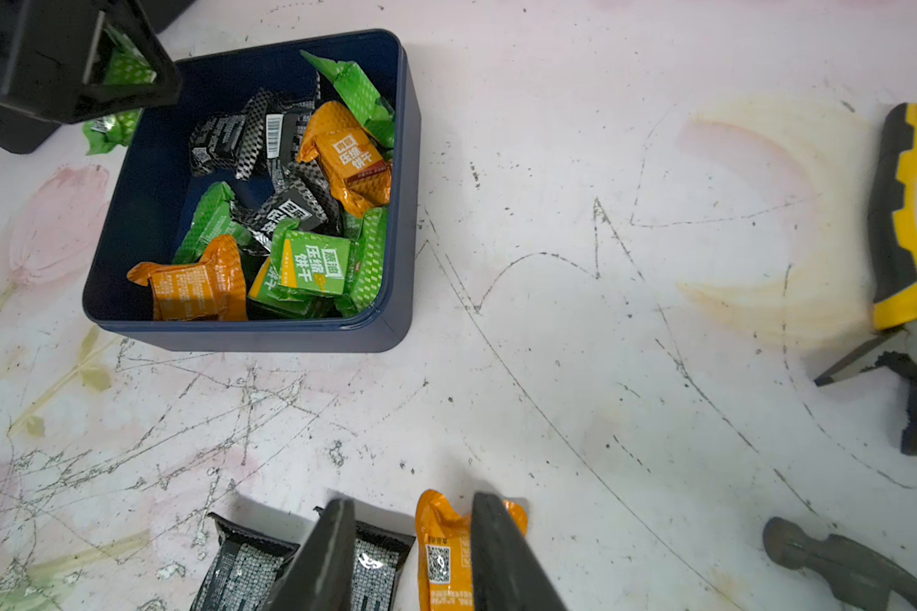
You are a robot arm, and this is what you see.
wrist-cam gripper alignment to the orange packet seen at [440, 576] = Right: 0.014 meters, down: 0.104 meters.
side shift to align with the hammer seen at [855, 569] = Right: 0.180 meters.
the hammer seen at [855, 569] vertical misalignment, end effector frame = Down: 0.086 meters.
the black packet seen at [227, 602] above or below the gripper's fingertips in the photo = Below.
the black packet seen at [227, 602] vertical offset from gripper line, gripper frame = Down: 0.139 meters.
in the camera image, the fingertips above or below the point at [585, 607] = Above.
